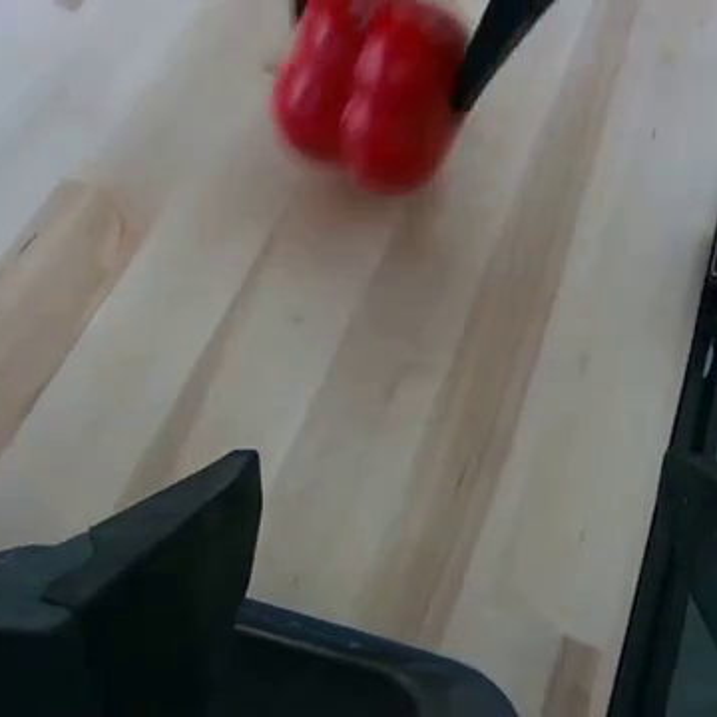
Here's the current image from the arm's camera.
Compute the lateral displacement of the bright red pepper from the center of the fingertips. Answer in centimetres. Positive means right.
-2.4
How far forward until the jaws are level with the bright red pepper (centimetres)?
14.2
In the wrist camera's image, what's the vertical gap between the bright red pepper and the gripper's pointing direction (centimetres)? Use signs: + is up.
+6.0
